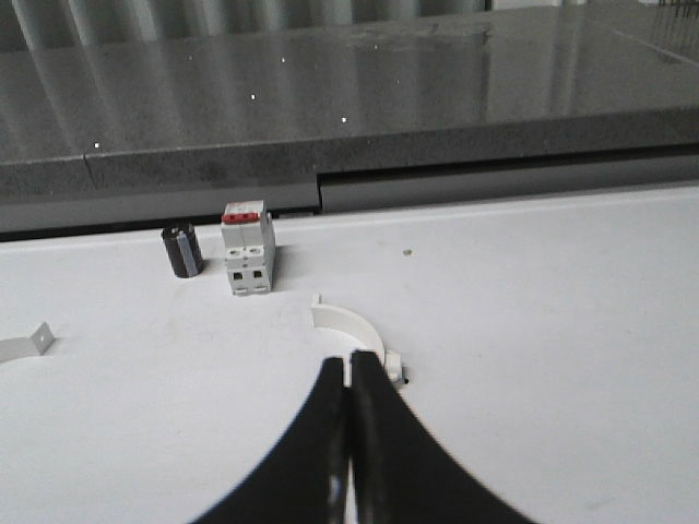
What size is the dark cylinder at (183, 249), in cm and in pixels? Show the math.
Actual size ≈ 5.2 cm
Endpoints: (175, 224), (192, 276)
Apparent size = sqrt((192 - 175)^2 + (276 - 224)^2) = 55 px
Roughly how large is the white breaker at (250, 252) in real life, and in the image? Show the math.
Actual size ≈ 8.1 cm
Endpoints: (244, 202), (255, 292)
Apparent size = sqrt((255 - 244)^2 + (292 - 202)^2) = 91 px
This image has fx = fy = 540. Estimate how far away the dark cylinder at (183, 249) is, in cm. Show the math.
Distance = focal length * actual size / apparent size = 540 * 5.2 / 55 = 51.1 cm
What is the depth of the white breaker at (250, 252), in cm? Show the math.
Distance = focal length * actual size / apparent size = 540 * 8.1 / 91 = 48.1 cm
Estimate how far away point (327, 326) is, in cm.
44.2
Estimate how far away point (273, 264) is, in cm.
50.8
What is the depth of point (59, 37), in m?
1.095
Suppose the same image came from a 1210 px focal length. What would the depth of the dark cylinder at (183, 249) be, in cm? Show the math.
Distance = focal length * actual size / apparent size = 1210 * 5.2 / 55 = 114.4 cm
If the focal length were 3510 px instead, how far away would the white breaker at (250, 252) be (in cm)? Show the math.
Distance = focal length * actual size / apparent size = 3510 * 8.1 / 91 = 312.4 cm
